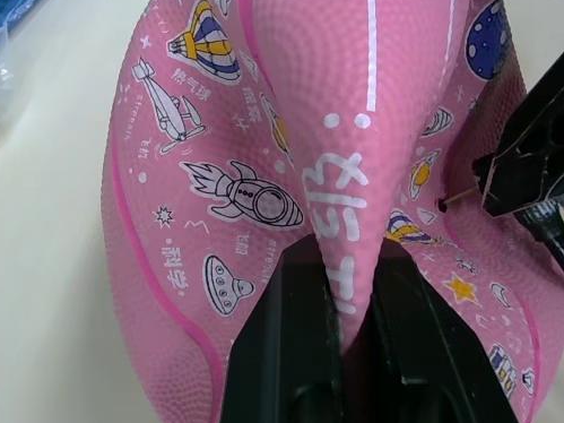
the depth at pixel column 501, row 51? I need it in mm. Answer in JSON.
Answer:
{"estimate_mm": 131}
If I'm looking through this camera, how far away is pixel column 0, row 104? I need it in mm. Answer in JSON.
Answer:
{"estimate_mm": 325}
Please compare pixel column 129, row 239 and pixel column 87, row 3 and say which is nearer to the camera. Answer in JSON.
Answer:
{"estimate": "pixel column 129, row 239"}
